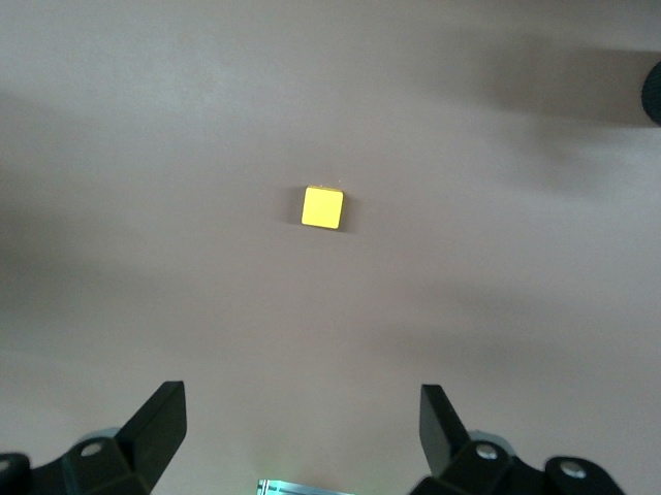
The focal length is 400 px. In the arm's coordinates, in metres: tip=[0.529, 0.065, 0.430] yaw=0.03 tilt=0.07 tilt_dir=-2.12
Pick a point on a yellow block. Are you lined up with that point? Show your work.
Yellow block: at (322, 205)
Spot straight below the gripper: (334, 237)
Gap right in the image ≈ -0.013 m
Gap up in the image ≈ 0.050 m
Image right, in the arm's axes = (cos(yaw), sin(yaw)) = (cos(0.03), sin(0.03)) = (1.000, 0.030)
Image up, in the arm's axes = (-sin(yaw), cos(yaw)) = (-0.030, 1.000)
Move = gap right × image right + gap up × image up = -0.013 × (1.000, 0.030) + 0.050 × (-0.030, 1.000) = (-0.014, 0.050) m
Target = tip + move = (0.529, 0.065) + (-0.014, 0.050) = (0.515, 0.115) m
Length of the move = √((-0.014)² + 0.050²) = 0.052 m
Lined up (within 0.02 m)? 0.052 ≥ 0.02, so no
